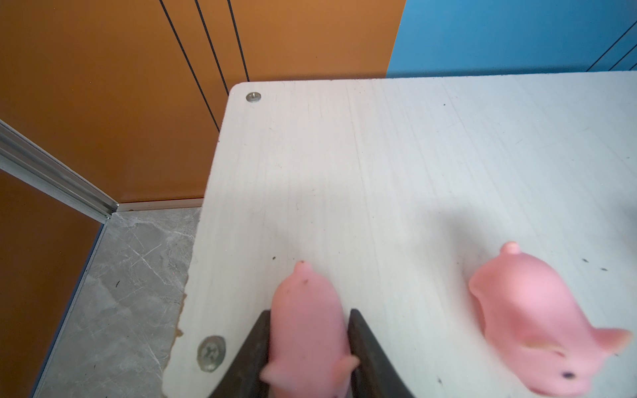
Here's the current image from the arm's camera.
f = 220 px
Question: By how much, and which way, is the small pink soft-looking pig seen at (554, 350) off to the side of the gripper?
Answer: Right by 8.0 cm

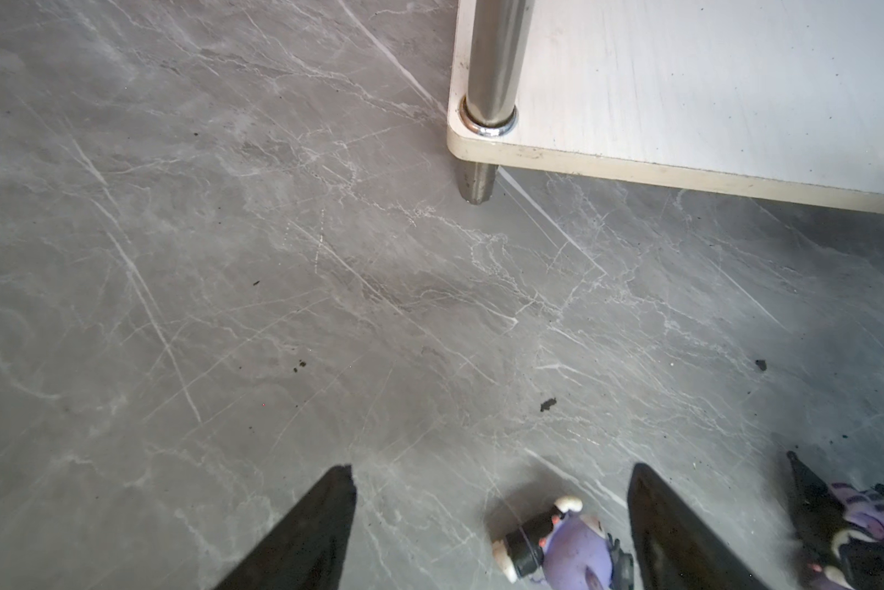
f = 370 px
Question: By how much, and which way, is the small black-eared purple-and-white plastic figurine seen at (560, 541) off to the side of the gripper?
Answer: Right by 3.2 cm

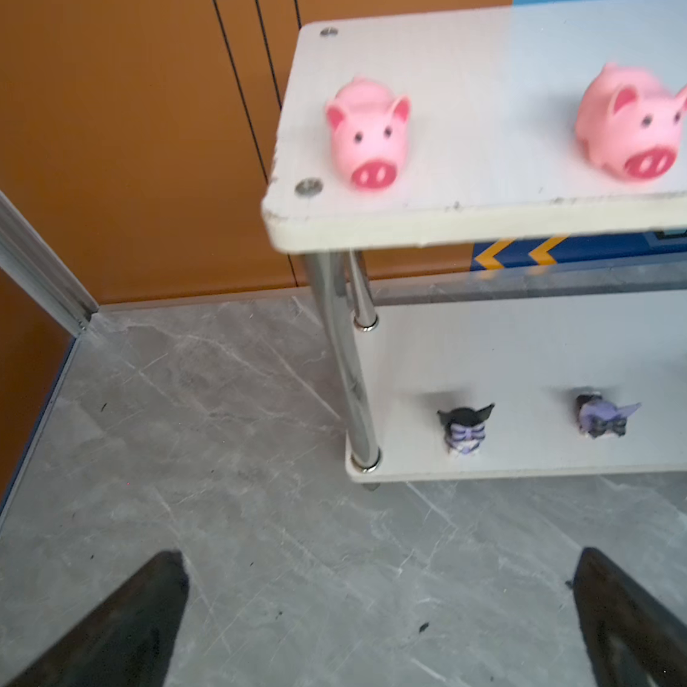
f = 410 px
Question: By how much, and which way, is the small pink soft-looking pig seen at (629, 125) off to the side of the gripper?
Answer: Right by 9.4 cm

